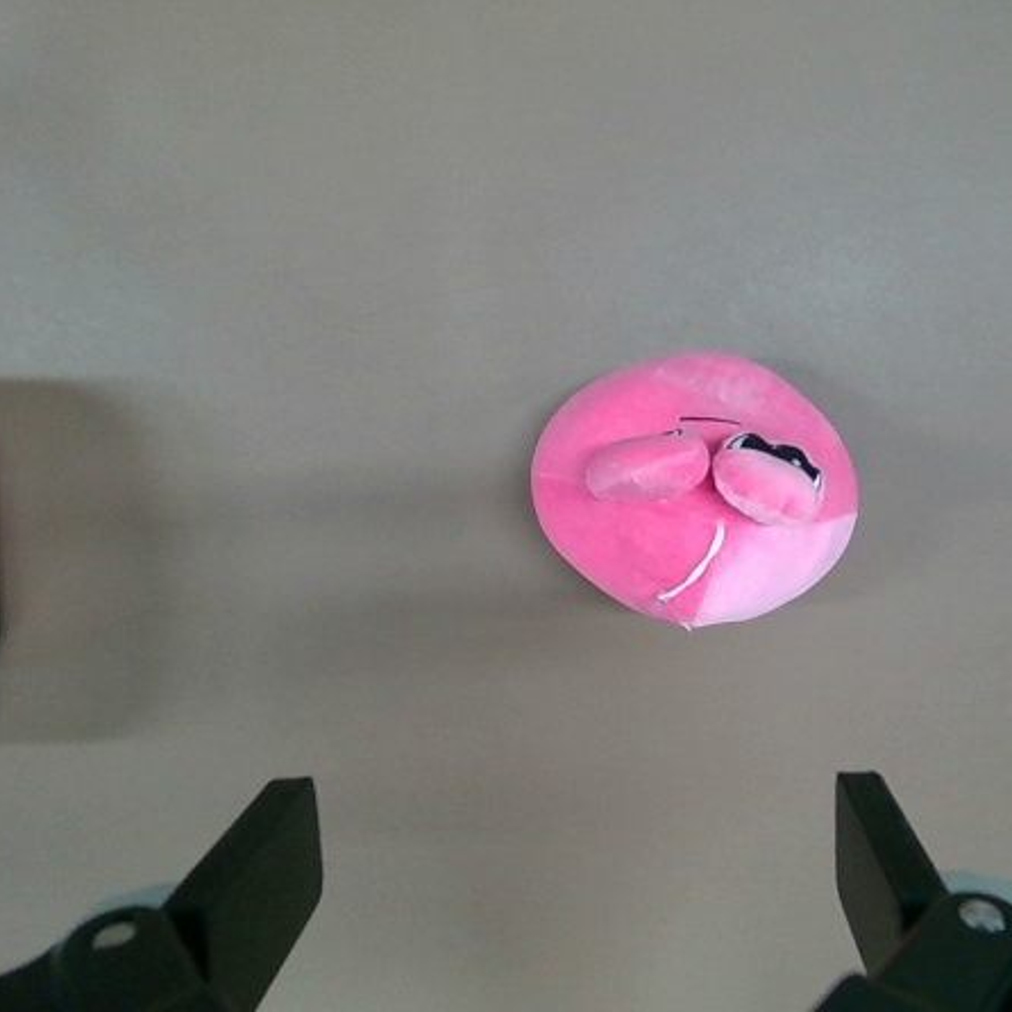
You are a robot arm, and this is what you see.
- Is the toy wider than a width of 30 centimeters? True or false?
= False.
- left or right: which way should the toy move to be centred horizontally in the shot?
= left
